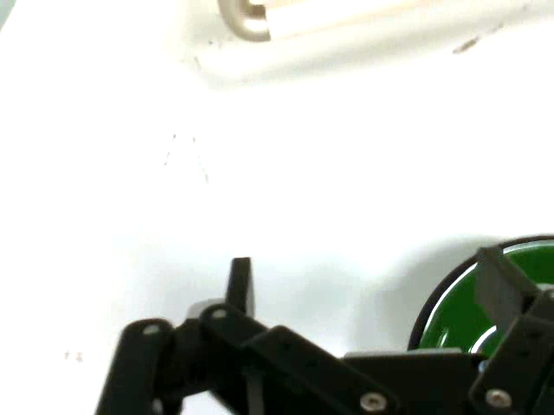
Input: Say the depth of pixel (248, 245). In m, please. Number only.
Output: 0.316
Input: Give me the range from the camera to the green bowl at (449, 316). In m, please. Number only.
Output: 0.267
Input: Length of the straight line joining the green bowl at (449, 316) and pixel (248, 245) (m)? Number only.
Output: 0.120
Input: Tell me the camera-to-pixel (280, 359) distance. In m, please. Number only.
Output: 0.108
